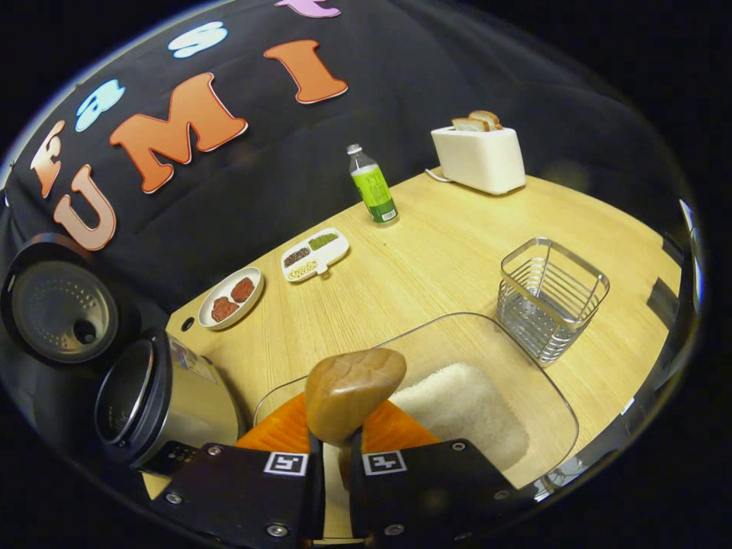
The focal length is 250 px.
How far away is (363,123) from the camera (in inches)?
23.34

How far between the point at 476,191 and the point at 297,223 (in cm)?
51.5

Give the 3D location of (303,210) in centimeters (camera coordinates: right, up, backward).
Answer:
(-18.3, 21.7, -69.3)

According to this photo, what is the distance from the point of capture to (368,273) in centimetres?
42.5

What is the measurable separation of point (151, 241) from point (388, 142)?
826mm

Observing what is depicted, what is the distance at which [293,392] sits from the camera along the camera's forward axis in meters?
0.276

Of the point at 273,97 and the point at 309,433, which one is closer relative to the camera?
the point at 309,433

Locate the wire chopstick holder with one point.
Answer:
(552, 297)

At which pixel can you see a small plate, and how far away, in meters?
(232,297), 0.522 meters

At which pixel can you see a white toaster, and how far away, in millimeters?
(479, 156), 401 millimeters

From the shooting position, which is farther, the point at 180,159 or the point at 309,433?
the point at 180,159

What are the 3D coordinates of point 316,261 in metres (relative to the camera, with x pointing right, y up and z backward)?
(-0.101, 0.032, -0.499)

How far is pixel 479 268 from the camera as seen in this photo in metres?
0.330

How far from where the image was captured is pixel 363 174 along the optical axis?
43.7 centimetres

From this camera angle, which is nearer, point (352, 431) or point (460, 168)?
point (352, 431)

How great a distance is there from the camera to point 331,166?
0.643m

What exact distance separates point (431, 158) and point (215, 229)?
74.5 centimetres

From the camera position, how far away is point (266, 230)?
2.252 ft

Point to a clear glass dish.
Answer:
(529,381)

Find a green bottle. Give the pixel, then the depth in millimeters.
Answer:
(374, 184), 451 millimeters

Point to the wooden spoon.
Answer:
(349, 393)

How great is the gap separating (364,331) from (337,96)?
0.688 m

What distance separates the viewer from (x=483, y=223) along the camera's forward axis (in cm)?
40.9
